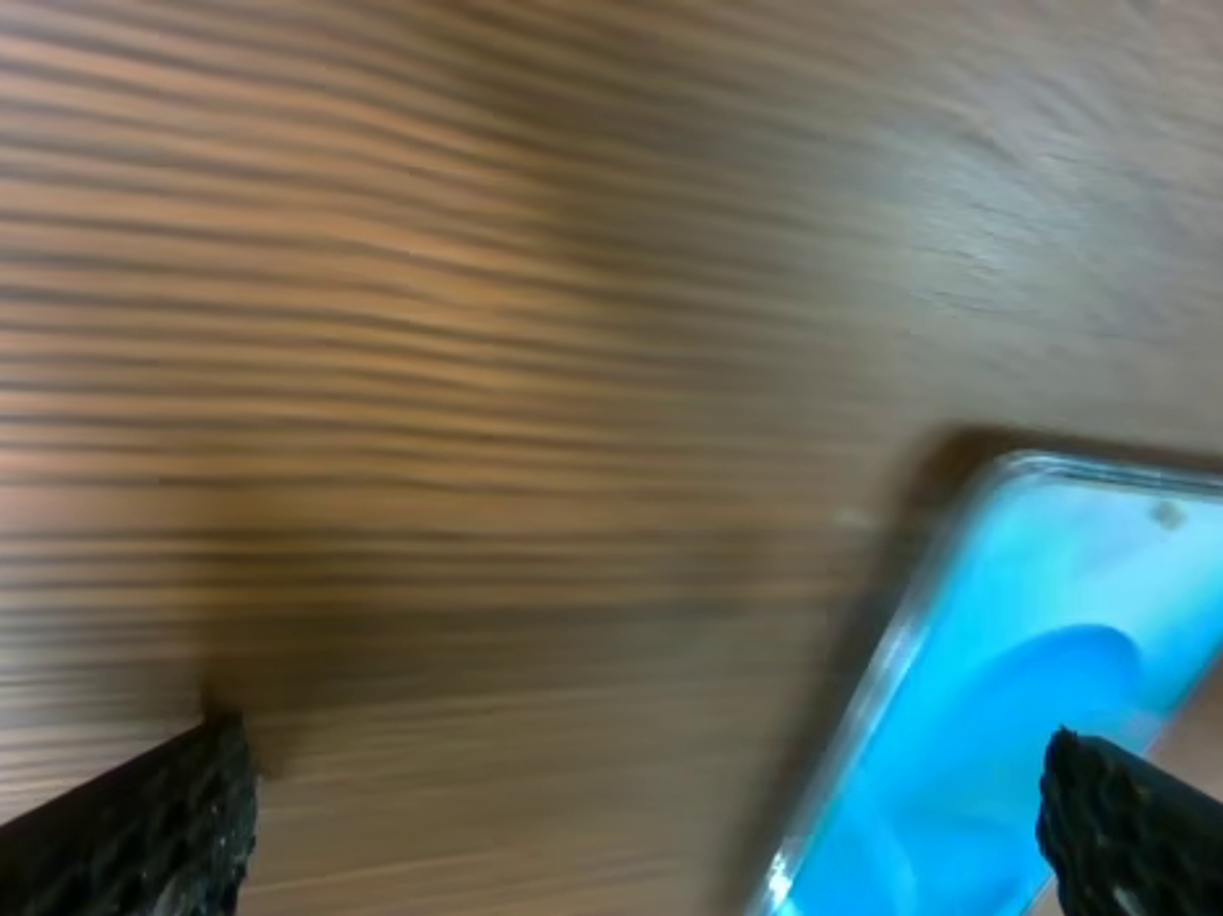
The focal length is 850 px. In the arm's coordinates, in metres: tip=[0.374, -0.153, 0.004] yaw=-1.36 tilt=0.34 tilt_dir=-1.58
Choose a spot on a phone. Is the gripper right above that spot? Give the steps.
Phone: pixel (1104, 564)
Going straight down, the gripper lands at: (608, 666)
Gap right in the image ≈ 0.079 m
Gap up in the image ≈ 0.000 m
Image right, in the arm's axes = (cos(yaw), sin(yaw)) = (cos(-1.36), sin(-1.36)) = (0.209, -0.978)
Image up, in the arm's axes = (-sin(yaw), cos(yaw)) = (0.978, 0.209)
Move = gap right * image right + gap up * image up = 0.079 * (0.209, -0.978) + 0.000 * (0.978, 0.209) = (0.017, -0.077) m
New position = tip + move = (0.374, -0.153) + (0.017, -0.077) = (0.391, -0.230) m
Length of the move = sqrt(0.017^2 + (-0.077)^2) = 0.079 m
Lined up (within 0.02 m)? 0.079 >= 0.02, so no
